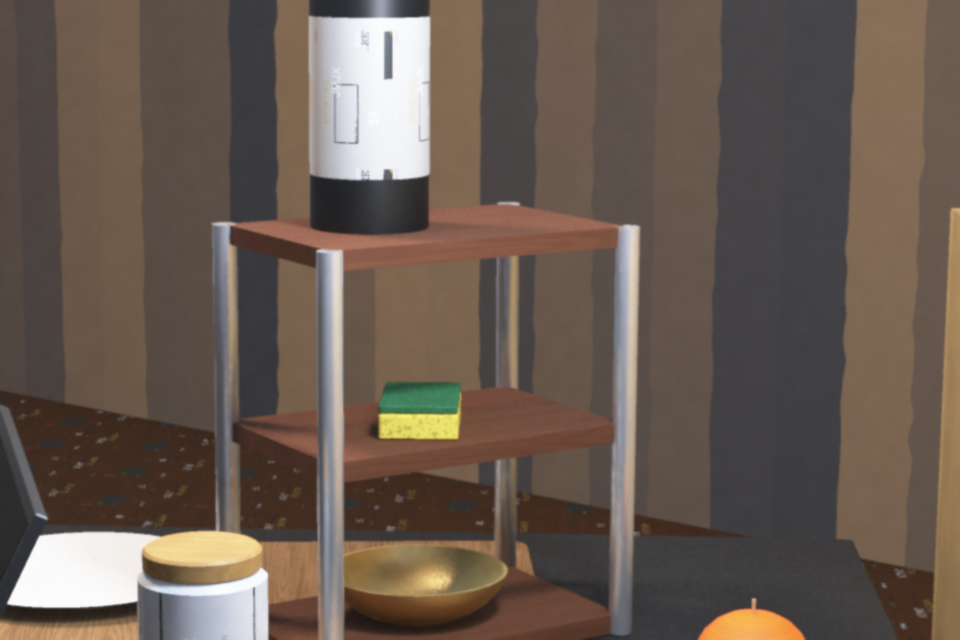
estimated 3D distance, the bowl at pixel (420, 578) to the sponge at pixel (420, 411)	0.2 m.
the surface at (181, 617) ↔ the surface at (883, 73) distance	2.9 m.
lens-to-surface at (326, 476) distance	1.6 m.
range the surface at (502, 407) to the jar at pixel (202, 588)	0.4 m.
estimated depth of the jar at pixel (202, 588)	1.4 m.
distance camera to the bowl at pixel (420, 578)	1.8 m.
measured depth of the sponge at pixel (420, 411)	1.6 m.
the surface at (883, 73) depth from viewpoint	4.1 m.
